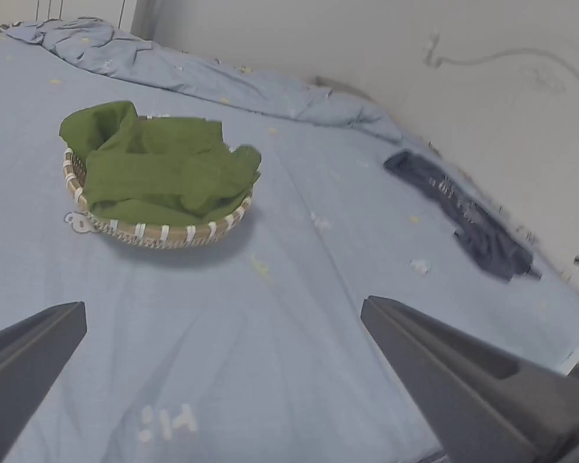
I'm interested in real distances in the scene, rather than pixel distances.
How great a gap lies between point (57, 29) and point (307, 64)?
5.196 ft

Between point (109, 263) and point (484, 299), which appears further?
point (484, 299)

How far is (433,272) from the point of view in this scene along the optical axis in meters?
0.626

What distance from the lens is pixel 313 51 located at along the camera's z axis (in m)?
1.805

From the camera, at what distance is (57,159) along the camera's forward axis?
0.389m

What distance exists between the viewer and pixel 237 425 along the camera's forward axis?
273mm

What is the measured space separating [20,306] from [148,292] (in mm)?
142

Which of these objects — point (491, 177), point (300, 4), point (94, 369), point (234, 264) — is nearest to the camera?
point (94, 369)

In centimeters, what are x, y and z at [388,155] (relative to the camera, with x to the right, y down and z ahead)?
(37.8, -27.0, 111.5)

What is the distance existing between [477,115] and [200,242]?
143.8 cm

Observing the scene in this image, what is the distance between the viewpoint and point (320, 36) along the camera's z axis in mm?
1743

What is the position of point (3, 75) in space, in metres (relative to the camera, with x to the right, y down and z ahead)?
(-0.694, -0.352, 0.461)

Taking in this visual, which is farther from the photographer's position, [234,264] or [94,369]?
[234,264]

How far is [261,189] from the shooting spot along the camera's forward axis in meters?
0.586

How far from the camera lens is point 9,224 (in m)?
0.277

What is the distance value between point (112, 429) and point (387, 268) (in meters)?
0.488

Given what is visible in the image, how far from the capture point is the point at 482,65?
1.203 m

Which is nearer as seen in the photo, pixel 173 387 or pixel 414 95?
pixel 173 387

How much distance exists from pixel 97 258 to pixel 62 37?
86.1cm

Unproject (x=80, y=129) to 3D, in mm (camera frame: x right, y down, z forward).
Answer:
(-260, -119, 305)

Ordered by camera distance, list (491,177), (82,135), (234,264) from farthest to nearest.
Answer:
(491,177), (234,264), (82,135)

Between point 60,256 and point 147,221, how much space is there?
0.412 ft

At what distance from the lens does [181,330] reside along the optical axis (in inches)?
12.46
